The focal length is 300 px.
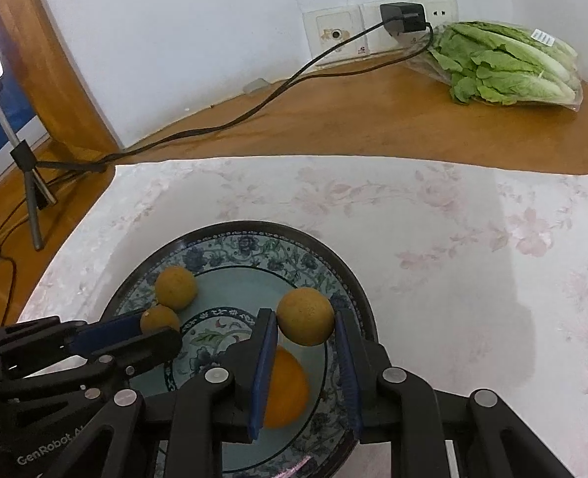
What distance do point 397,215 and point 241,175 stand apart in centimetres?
14.2

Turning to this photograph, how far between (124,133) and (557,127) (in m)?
0.583

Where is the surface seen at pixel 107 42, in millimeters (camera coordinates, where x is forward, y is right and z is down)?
(301, -266, -274)

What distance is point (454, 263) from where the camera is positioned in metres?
0.156

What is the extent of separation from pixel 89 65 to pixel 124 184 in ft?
0.685

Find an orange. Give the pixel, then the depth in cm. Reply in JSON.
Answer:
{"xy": [289, 390], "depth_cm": 11.3}

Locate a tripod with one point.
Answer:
(21, 156)

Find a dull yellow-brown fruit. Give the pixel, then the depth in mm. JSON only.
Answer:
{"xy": [306, 316], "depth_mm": 115}

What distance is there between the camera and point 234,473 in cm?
10.9

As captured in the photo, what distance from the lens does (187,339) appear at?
0.544 ft

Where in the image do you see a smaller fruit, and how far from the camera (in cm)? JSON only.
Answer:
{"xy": [159, 318], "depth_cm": 15.6}

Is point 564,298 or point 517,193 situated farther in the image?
point 517,193

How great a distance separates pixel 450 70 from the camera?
0.911 ft

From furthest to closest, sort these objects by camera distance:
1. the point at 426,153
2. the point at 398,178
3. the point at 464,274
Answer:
the point at 426,153 → the point at 398,178 → the point at 464,274

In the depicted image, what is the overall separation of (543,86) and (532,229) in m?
0.202

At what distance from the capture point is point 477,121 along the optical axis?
24.5cm

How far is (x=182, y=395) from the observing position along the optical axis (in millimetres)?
69

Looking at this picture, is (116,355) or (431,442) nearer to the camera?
(431,442)

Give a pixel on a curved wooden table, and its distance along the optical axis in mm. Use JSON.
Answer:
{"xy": [357, 126], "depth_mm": 281}

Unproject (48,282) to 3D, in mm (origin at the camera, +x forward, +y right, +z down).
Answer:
(249, -269, 46)

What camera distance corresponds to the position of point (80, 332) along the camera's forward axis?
0.132m

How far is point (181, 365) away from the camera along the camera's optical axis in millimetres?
156

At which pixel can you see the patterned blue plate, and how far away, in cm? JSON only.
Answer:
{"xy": [337, 442], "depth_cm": 10.5}
